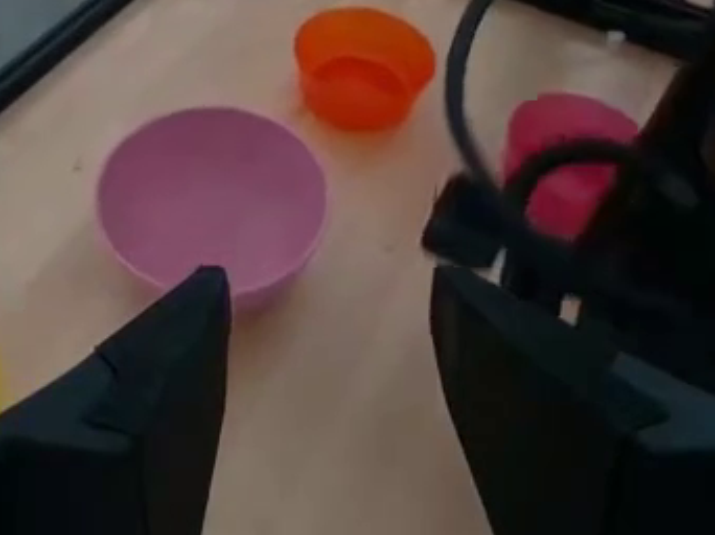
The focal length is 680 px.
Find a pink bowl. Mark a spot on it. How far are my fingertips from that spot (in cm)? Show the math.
Where the fingertips would meet: at (337, 300), depth ≈ 11.0 cm
Pink bowl: at (212, 184), depth ≈ 49.0 cm
Forward = object depth - fingertip depth = 49.0 - 11.0 = 38.0 cm
Right of the fingertips ≈ -5.5 cm
Down from the fingertips ≈ -1.7 cm
Straight-line distance = √(forward² + right² + down²) = √(38.0² + (-5.5)² + (-1.7)²) = 38.4 cm
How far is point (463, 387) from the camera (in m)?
0.093
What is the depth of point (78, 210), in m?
0.504
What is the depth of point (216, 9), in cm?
67.2
